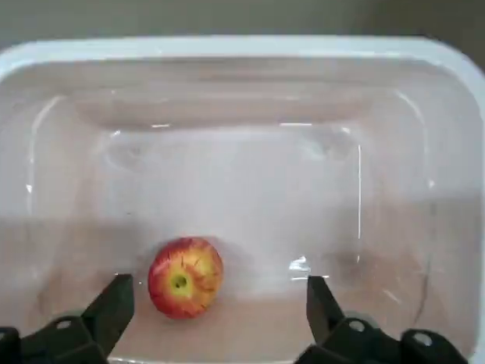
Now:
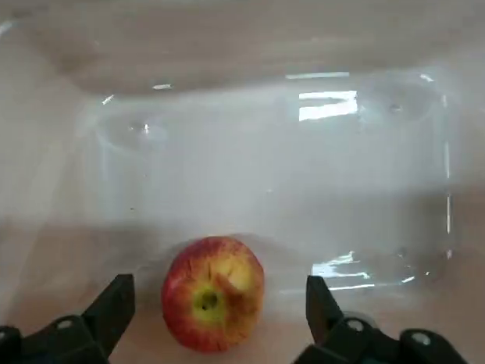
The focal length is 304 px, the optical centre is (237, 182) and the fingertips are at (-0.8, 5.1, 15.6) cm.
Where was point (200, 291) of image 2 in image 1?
[175, 274]
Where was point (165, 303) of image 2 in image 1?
[150, 283]
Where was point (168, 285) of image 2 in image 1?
[153, 270]
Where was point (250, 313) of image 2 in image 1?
[209, 291]
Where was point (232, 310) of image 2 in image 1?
[196, 288]
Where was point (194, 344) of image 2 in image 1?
[169, 312]
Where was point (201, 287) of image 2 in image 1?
[176, 272]
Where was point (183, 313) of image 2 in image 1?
[162, 290]
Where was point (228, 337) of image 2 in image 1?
[193, 307]
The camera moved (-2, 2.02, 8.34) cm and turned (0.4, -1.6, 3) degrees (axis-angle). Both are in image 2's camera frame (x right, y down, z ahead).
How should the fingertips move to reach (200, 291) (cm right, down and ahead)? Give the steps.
Same point in image 1: (175, 274)
Lens distortion: small, but the point shifts too little to triangulate reliably
Depth by eye ≈ 17.7 cm
Right of the camera = (x - centre x) × depth / focal length = (200 - 237) × 17.7 / 304 = -2.2 cm
Down from the camera = (y - centre y) × depth / focal length = (291 - 182) × 17.7 / 304 = 6.3 cm
From the fingertips = (right, down, depth) - fingertips = (-2.2, 6.3, 17.7) - (-0.8, 5.1, 15.6) = (-1.4, 1.2, 2.1) cm
If I closed now, would that point be between the fingertips? no
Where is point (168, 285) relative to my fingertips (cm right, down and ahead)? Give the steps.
Same point in image 1: (153, 270)
Lens distortion: small
Corrected for the turn = (153, 270) rotated by (-0.4, 1.6, -3) degrees = (167, 276)
Disparity in y = 276 - 285 = -9 px, too small to triangulate
Depth by eye ≈ 18.4 cm
Right of the camera = (x - centre x) × depth / focal length = (168 - 237) × 18.4 / 304 = -4.2 cm
Down from the camera = (y - centre y) × depth / focal length = (285 - 182) × 18.4 / 304 = 6.2 cm
From the fingertips = (right, down, depth) - fingertips = (-4.2, 6.2, 18.4) - (-0.8, 5.1, 15.6) = (-3.4, 1.1, 2.8) cm
If I closed now, would that point be between the fingertips? no
